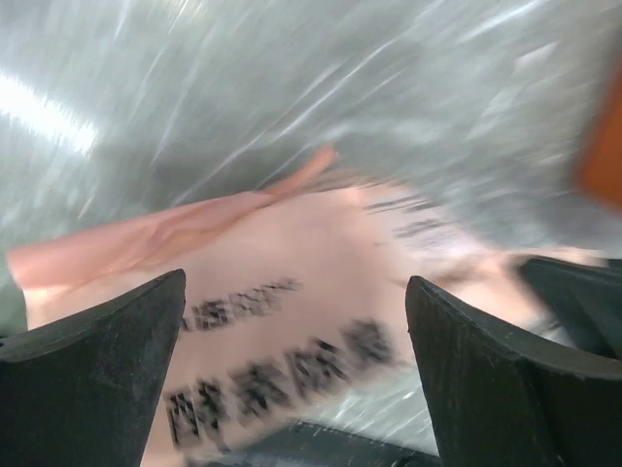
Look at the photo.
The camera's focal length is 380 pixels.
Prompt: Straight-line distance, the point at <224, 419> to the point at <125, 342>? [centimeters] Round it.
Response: 8

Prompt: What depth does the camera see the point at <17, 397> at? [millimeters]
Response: 65

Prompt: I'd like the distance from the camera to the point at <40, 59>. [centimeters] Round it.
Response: 22

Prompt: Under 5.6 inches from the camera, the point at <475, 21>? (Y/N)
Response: N

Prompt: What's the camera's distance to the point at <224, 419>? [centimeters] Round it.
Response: 16

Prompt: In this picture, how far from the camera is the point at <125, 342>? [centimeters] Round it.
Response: 10

